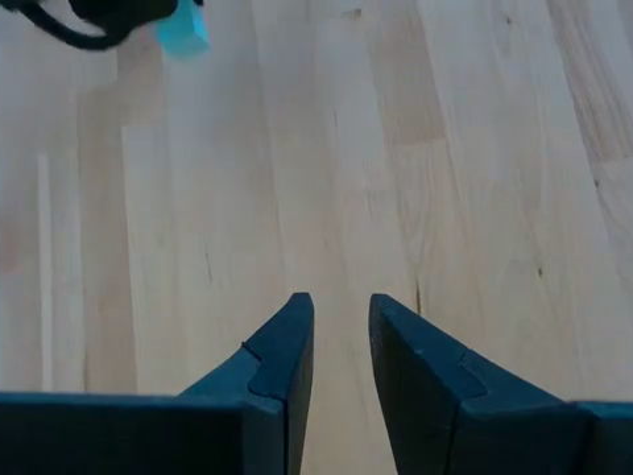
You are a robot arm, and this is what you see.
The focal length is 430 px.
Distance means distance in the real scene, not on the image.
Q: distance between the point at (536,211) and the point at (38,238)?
Roughly 42.8 cm.
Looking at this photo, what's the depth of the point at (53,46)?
42.3 cm from the camera.
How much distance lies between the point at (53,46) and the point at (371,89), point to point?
Straight line: 32.8 cm.
